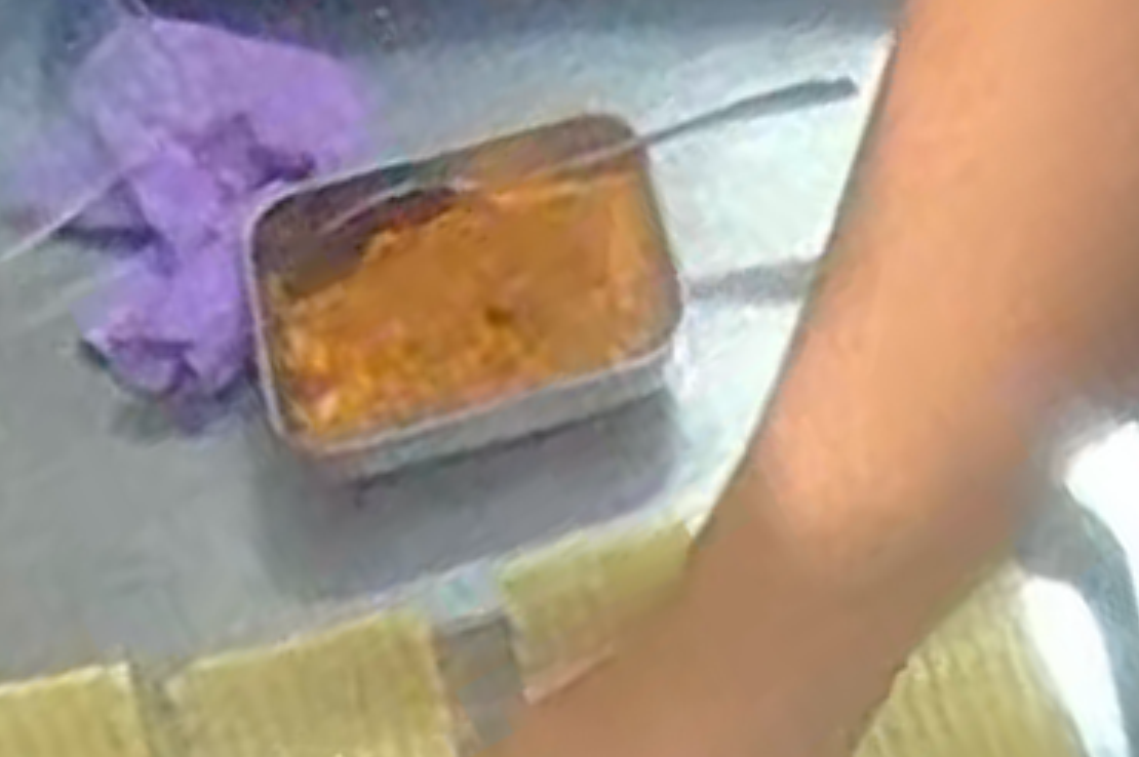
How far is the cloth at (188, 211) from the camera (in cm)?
81.4
